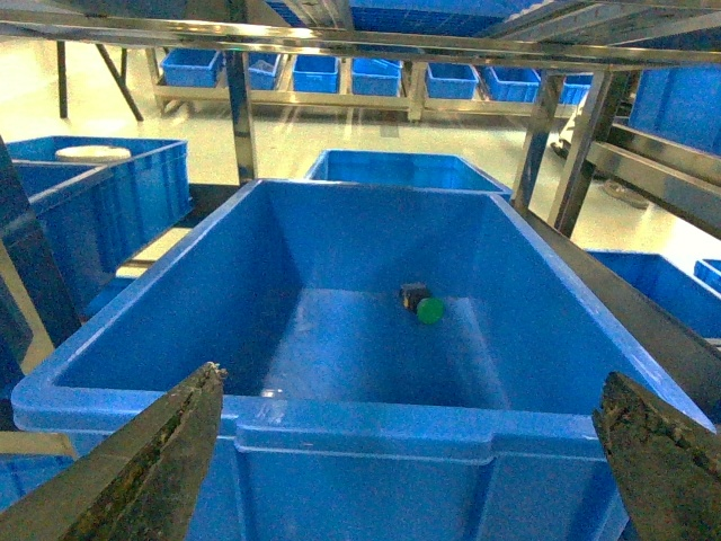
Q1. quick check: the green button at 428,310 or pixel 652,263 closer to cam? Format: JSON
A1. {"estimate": "green button at 428,310"}

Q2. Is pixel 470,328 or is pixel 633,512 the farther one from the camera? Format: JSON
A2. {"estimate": "pixel 470,328"}

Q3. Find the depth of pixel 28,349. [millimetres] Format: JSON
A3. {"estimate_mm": 362}

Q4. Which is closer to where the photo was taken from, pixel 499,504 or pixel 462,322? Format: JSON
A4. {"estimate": "pixel 499,504"}

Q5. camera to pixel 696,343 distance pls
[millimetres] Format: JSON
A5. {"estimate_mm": 537}

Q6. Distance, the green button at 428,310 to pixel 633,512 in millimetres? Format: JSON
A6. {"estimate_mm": 544}

